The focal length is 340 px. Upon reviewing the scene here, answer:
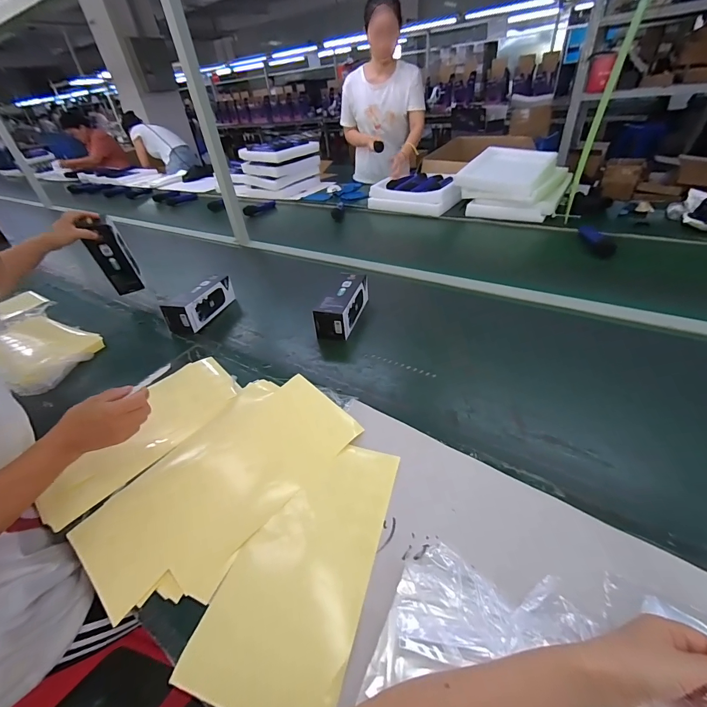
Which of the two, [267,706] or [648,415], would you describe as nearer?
[267,706]

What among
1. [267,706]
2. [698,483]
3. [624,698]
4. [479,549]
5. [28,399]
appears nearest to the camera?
[624,698]

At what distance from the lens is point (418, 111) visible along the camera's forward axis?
69.60 inches

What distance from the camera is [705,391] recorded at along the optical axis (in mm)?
805

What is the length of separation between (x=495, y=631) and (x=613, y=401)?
89.0cm

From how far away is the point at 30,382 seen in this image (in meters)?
0.750

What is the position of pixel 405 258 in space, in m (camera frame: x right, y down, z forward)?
(0.251, -0.459, 1.639)

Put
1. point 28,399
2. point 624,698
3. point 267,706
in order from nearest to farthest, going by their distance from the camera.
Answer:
point 624,698 → point 267,706 → point 28,399

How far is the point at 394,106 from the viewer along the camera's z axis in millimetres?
1774

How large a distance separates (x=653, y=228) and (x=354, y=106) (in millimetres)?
1494

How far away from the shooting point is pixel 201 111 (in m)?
1.163

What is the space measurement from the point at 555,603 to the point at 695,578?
16.5cm

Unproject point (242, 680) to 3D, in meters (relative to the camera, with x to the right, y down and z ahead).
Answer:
(-0.112, 0.329, 0.341)

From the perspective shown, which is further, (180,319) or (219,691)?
(180,319)

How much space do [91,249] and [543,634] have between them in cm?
117.8

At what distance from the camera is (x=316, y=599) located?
1.329ft

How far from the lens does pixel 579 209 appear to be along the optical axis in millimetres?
1340

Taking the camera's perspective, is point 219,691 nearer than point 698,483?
Yes

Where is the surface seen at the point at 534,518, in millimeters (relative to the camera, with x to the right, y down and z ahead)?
(225, 204, 421)

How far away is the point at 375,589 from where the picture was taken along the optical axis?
14.96 inches

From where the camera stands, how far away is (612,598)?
0.356 meters

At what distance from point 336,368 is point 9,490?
0.501 metres

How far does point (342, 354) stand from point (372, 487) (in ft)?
1.171
